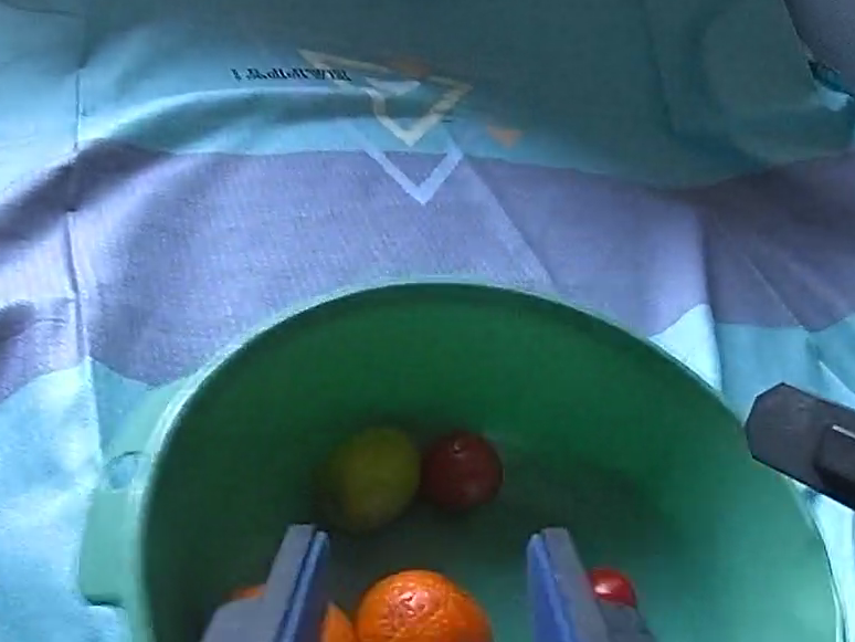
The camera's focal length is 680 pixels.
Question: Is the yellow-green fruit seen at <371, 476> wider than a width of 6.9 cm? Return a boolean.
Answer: False

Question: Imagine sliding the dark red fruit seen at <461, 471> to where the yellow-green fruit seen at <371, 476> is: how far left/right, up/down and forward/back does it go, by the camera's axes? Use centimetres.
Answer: left by 3.1, down by 0.0, back by 1.2

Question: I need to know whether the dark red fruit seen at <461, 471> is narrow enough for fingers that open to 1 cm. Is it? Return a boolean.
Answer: False

